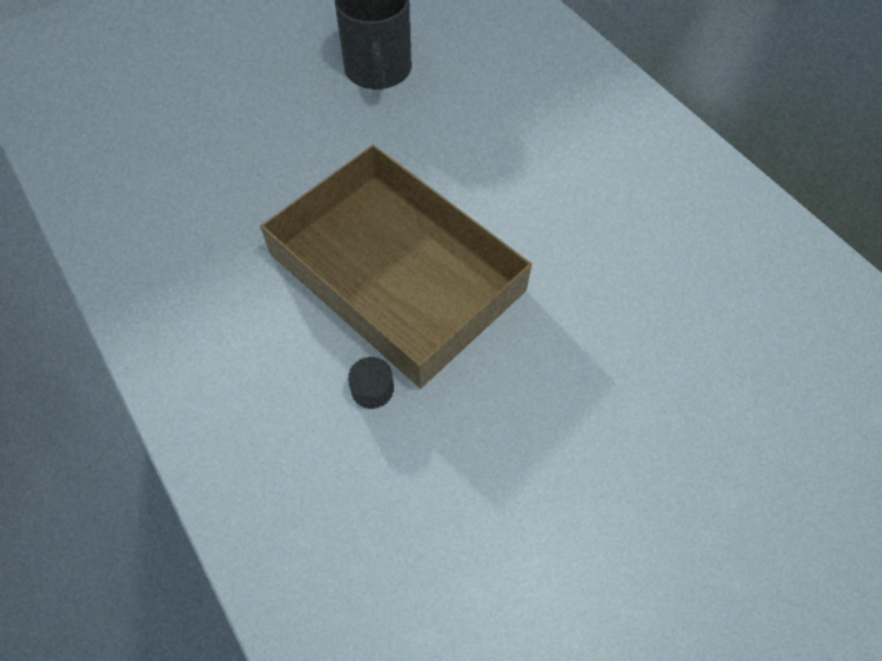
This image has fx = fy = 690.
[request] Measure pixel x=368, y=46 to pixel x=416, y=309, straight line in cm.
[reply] 29.2
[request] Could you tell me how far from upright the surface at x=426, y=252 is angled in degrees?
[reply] 90
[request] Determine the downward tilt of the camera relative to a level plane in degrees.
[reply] 61
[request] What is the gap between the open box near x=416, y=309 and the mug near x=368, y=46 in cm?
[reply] 8.7
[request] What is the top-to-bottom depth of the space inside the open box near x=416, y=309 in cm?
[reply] 4.1
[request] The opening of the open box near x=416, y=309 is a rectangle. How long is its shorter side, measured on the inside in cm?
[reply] 13.2
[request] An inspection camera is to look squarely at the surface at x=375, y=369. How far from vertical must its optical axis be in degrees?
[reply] 0
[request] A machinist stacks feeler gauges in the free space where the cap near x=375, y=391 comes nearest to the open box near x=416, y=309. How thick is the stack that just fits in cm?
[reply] 1.0
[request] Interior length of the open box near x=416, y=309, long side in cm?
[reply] 19.4
